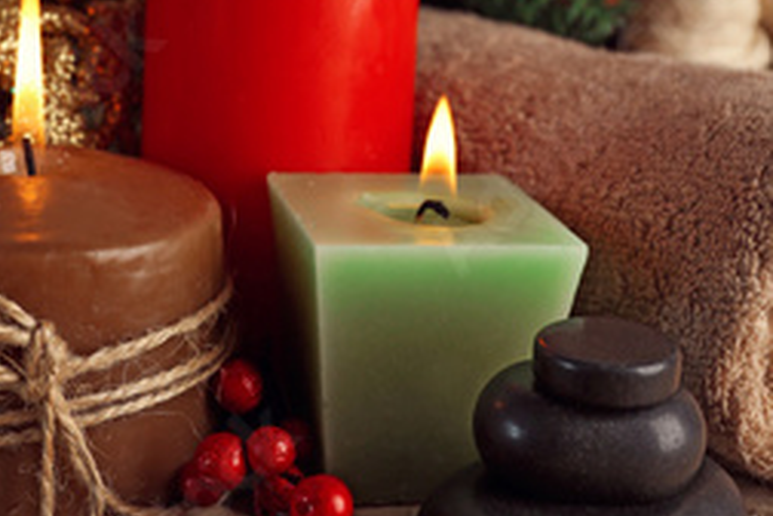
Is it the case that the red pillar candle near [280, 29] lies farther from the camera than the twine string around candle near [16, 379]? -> yes
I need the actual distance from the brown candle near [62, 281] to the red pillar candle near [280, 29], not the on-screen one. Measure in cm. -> 9.6 cm
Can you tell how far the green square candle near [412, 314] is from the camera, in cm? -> 49.7 cm
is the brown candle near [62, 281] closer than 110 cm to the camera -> yes
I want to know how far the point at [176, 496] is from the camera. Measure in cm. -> 50.1 cm
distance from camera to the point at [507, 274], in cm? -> 49.6 cm
